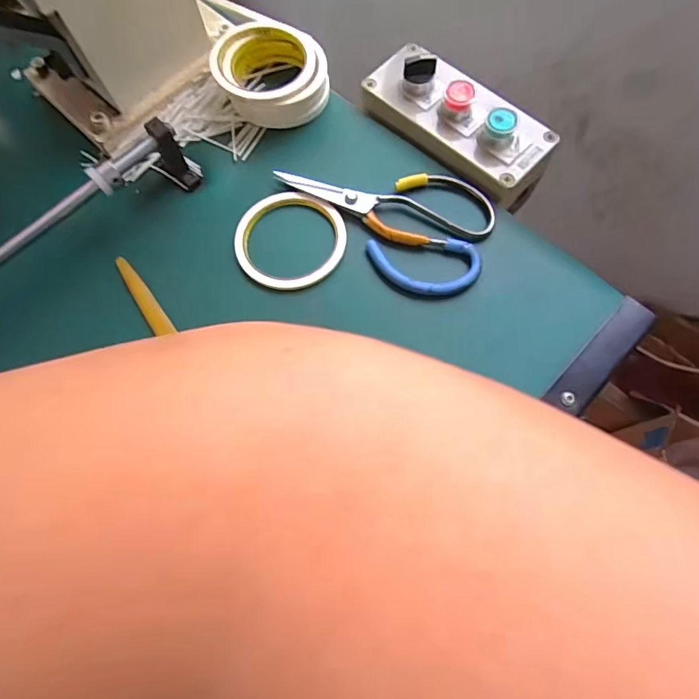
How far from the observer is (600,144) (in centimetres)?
88.7

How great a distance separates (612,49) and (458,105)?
1.842 ft

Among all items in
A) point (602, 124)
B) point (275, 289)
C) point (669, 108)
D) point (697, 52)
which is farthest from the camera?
point (602, 124)

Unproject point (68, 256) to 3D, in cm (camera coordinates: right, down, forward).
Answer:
(-22.9, -7.6, 36.7)

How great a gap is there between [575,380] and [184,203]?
35.6 cm

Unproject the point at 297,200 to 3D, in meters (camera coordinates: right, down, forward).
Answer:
(-0.045, -0.129, 0.391)

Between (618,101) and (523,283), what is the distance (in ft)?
2.18

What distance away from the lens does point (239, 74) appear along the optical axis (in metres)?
0.43

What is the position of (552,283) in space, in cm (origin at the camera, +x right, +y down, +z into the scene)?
(16.4, -5.4, 36.4)

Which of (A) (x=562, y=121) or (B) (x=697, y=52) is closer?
(B) (x=697, y=52)

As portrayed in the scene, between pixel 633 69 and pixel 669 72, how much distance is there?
0.05 metres

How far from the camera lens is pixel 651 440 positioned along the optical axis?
2.739 feet

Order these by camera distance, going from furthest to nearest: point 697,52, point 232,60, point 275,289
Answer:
1. point 697,52
2. point 232,60
3. point 275,289

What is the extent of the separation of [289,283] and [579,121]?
83.4cm

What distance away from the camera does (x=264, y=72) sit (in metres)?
0.45

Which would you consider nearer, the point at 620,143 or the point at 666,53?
the point at 666,53

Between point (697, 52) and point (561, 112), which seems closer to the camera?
point (697, 52)

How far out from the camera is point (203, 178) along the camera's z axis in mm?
406

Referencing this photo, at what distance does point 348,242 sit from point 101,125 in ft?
0.82

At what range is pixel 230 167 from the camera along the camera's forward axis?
16.16 inches

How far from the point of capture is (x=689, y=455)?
784mm

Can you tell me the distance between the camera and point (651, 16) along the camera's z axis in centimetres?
67.1

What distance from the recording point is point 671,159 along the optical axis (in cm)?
82.0
